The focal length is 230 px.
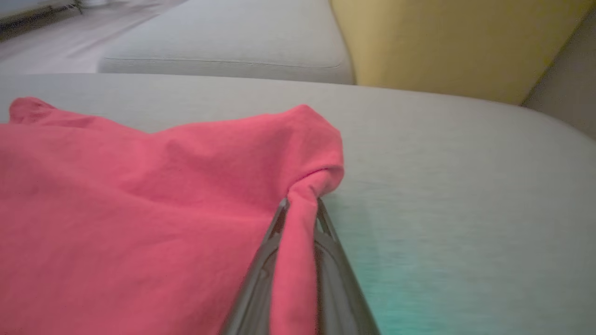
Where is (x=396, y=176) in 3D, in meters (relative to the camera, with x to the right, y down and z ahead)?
(0.071, -0.007, 0.167)

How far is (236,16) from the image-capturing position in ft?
1.787

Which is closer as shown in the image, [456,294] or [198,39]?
[456,294]

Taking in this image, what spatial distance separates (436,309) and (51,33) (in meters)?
2.827

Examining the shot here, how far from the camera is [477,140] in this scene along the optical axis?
21.6 cm

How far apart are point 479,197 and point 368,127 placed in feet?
0.341

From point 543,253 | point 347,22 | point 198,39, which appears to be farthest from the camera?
point 347,22

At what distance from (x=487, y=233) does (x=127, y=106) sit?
1.020 feet

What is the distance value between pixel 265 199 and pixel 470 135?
0.727ft

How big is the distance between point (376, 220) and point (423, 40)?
1.188 feet

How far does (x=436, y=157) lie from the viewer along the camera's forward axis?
18.8cm

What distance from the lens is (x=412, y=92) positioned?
31.4 cm

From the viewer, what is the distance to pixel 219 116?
209mm

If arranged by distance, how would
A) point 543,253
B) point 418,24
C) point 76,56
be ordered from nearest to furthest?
point 543,253 → point 418,24 → point 76,56

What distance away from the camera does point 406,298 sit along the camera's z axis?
11.1 centimetres

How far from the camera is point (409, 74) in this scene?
393 millimetres

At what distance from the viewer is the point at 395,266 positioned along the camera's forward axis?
0.397 feet

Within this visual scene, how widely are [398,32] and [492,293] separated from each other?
0.396 meters

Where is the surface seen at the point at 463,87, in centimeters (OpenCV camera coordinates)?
(29.3, -17.6, 39.8)

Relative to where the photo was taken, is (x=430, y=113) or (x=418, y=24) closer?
(x=430, y=113)

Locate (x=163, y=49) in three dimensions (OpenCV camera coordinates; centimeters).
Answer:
(-26.8, -27.3, 44.7)

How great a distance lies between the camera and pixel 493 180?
0.174m
